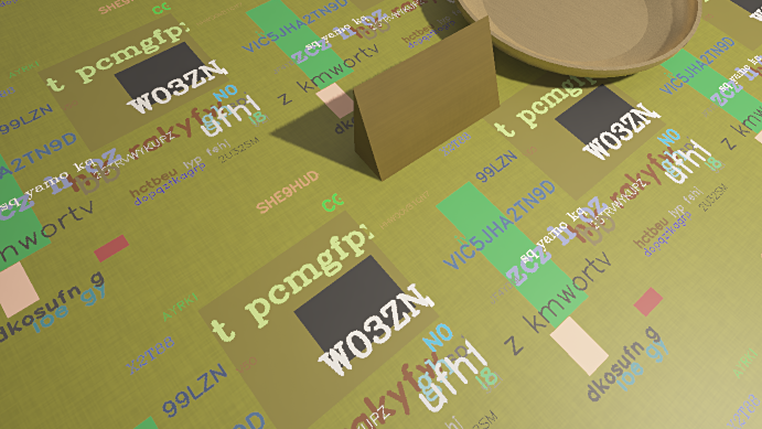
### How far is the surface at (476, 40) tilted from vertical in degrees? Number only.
26

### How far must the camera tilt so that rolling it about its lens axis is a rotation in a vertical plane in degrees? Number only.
62

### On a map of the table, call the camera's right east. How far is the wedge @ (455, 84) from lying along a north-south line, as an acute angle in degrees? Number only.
49

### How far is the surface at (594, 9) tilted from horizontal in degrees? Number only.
0

